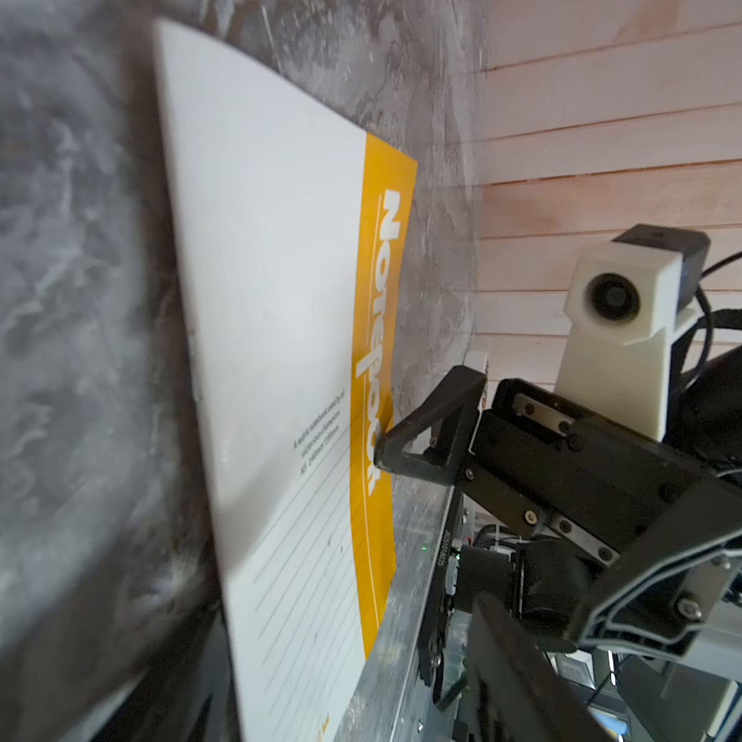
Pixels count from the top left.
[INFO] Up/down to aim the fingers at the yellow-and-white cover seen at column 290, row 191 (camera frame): Up.
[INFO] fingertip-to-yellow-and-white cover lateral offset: 0.014 m left.
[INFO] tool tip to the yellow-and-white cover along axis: 0.050 m.
